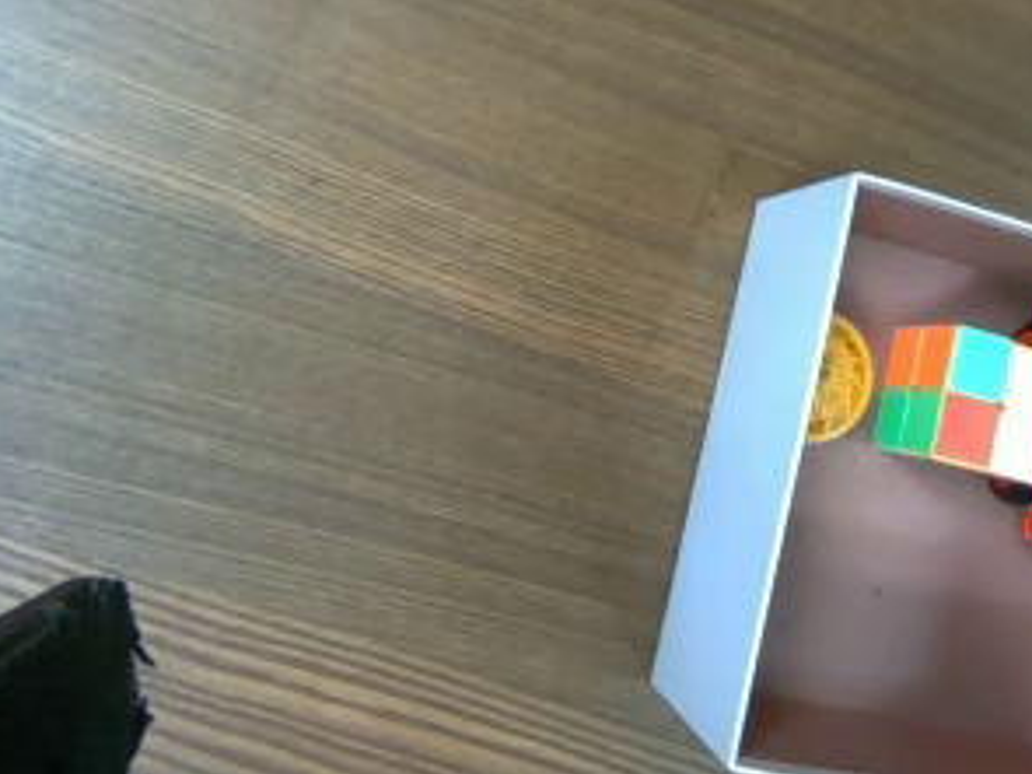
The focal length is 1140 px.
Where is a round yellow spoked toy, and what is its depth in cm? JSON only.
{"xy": [851, 372], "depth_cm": 44.9}
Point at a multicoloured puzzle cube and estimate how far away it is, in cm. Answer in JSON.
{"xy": [977, 387], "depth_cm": 41.9}
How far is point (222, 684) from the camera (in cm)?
38.6
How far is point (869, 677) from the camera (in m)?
0.45
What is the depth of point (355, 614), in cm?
40.0
